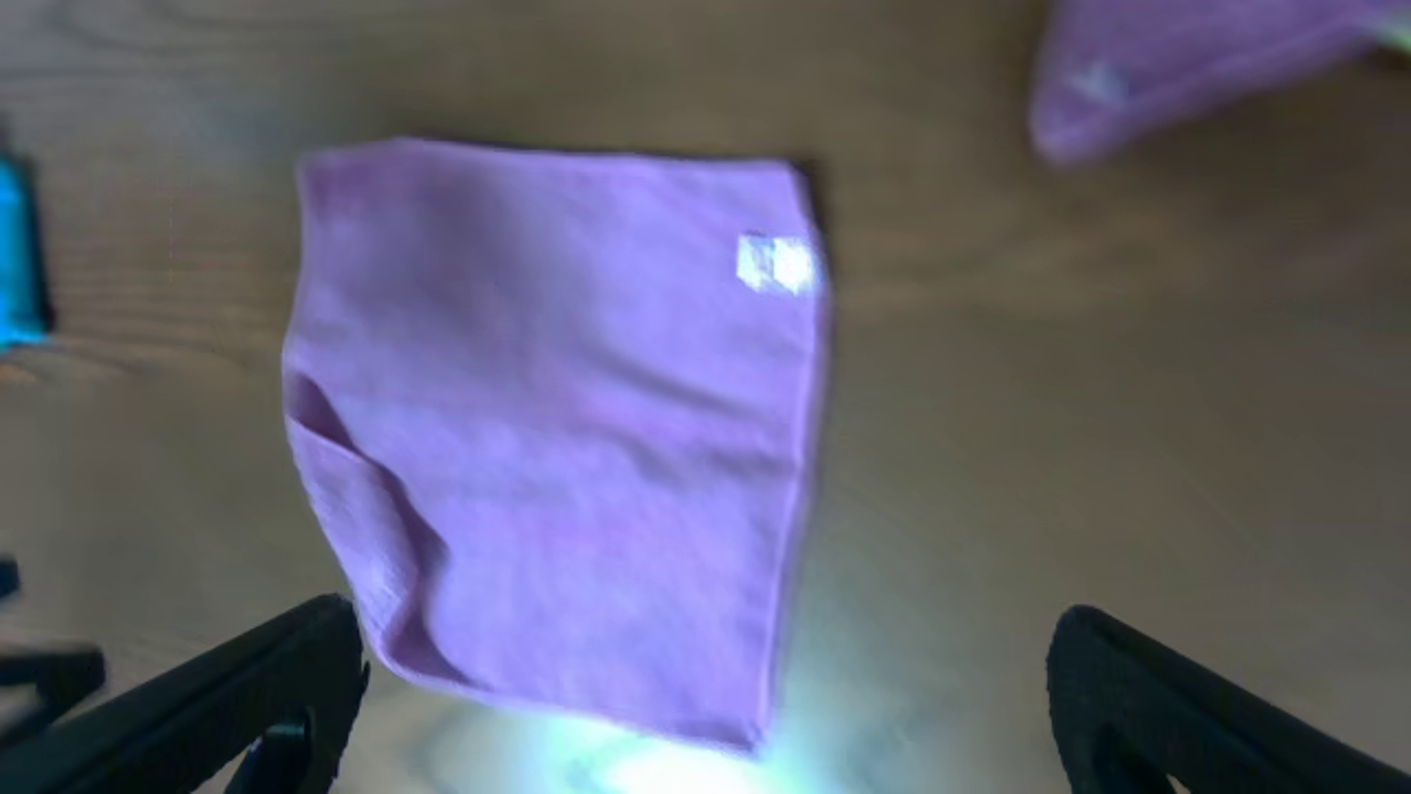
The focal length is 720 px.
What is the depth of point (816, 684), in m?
0.337
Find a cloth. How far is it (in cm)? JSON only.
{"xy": [556, 349], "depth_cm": 38.0}
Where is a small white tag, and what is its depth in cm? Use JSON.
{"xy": [777, 263], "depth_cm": 35.2}
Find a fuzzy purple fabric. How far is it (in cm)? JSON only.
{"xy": [1149, 62], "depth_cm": 30.2}
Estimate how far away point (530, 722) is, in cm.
37.1
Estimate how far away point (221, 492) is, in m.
0.430
